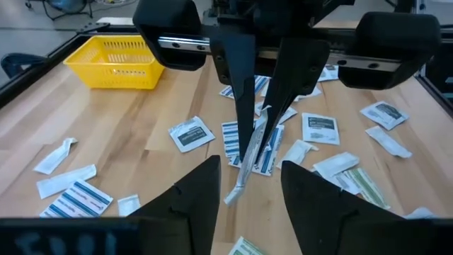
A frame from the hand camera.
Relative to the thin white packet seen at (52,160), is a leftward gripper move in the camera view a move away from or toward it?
toward

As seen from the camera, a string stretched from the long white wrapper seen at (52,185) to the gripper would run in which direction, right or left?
right

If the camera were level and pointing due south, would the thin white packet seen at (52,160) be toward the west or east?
east

